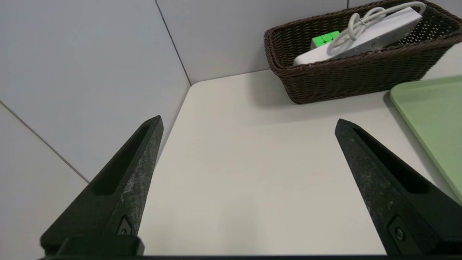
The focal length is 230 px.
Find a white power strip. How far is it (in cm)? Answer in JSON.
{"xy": [390, 30], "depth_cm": 38.8}
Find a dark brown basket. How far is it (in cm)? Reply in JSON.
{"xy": [365, 73], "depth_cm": 38.5}
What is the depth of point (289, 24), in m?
0.50
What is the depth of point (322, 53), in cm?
38.5
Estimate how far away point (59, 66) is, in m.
0.28
